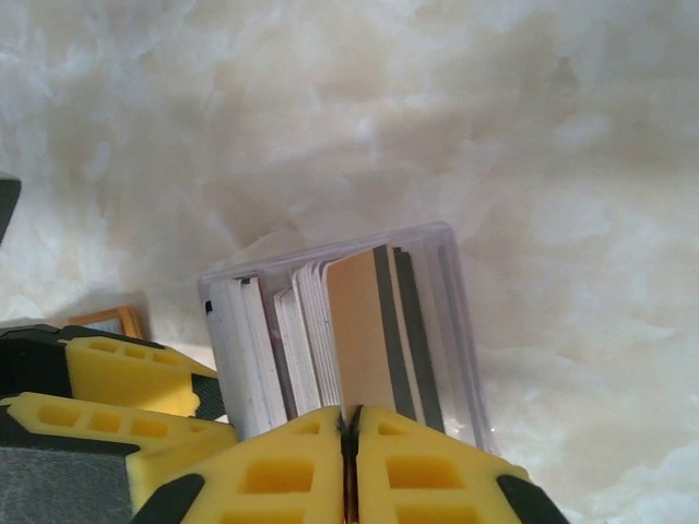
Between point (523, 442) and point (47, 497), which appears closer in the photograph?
point (47, 497)

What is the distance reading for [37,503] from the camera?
10.1cm

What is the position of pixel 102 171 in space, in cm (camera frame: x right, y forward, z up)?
(-13.7, 23.7, 5.3)

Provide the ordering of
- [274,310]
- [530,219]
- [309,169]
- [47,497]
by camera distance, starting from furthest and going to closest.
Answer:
[309,169] > [530,219] > [274,310] > [47,497]

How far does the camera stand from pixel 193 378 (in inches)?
6.67

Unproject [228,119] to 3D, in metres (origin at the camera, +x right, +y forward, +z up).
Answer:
(-0.057, 0.203, 0.070)

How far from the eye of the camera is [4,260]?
0.905ft

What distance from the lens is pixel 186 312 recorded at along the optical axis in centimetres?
22.4

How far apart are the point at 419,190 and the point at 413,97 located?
1.45 inches

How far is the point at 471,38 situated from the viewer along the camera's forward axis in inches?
6.34

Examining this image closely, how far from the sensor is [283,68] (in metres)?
0.190

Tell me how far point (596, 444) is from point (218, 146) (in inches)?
8.07

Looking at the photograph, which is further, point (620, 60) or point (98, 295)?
point (98, 295)

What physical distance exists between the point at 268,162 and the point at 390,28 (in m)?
0.077

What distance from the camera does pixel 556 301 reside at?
160 mm

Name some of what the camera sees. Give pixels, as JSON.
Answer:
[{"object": "credit cards", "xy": [360, 329]}]

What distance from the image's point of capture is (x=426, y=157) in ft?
0.563

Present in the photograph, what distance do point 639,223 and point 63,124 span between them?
290 millimetres
